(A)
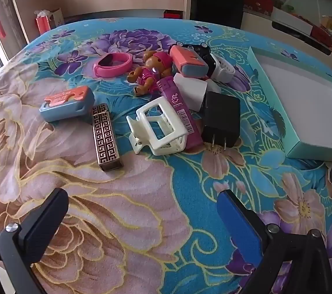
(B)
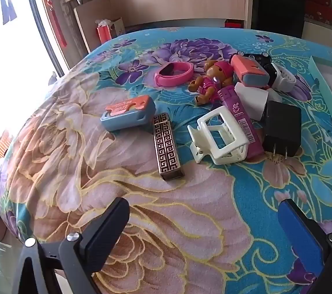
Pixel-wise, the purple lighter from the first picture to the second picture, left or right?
right
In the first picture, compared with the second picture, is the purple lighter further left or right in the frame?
left
